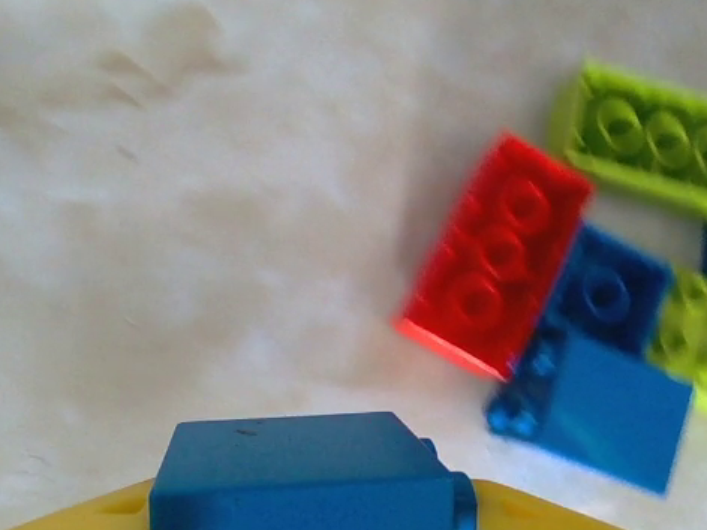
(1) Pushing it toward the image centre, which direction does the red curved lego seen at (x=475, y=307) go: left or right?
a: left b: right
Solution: a: left
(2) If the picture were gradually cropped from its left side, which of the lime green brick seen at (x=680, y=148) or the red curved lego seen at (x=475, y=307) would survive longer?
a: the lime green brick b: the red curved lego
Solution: a: the lime green brick
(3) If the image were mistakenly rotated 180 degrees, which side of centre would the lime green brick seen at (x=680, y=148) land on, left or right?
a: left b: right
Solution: a: left
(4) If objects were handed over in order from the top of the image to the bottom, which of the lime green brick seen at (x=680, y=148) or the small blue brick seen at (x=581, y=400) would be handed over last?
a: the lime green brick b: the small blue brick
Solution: b: the small blue brick
